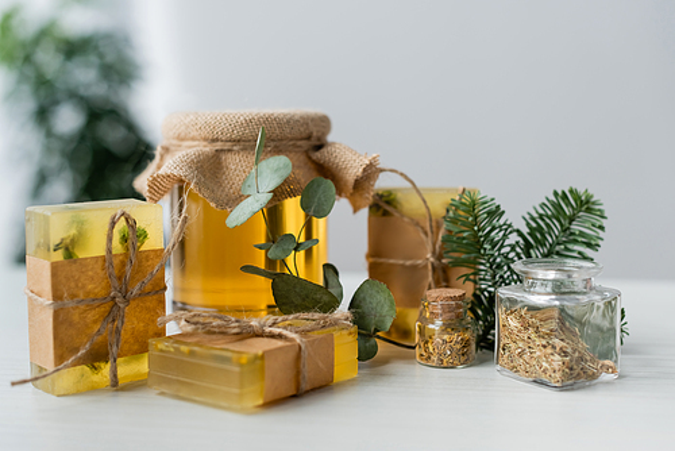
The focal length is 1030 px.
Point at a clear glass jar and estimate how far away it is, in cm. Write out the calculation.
Location: (558, 324)
Edge pixels: (533, 258), (581, 385)
Size in the image = sqrt((581 - 533)^2 + (385 - 258)^2) = 136 px
Real size: about 5.9 cm
Depth = focal length * real size / size in the image = 1030 * 5.9 / 136 = 44.7 cm
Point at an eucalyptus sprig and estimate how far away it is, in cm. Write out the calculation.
Location: (288, 243)
Edge pixels: (255, 146), (374, 354)
Size in the image = sqrt((374 - 255)^2 + (354 - 146)^2) = 240 px
Real size: about 11.2 cm
Depth = focal length * real size / size in the image = 1030 * 11.2 / 240 = 48.1 cm
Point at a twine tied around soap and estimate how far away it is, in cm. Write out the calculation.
Location: (261, 328)
Edge pixels: (158, 320), (350, 324)
Size in the image = sqrt((350 - 158)^2 + (324 - 320)^2) = 192 px
Real size: about 8.3 cm
Depth = focal length * real size / size in the image = 1030 * 8.3 / 192 = 44.5 cm
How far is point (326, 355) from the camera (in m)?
0.449
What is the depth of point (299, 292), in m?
0.479
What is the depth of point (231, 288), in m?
0.516
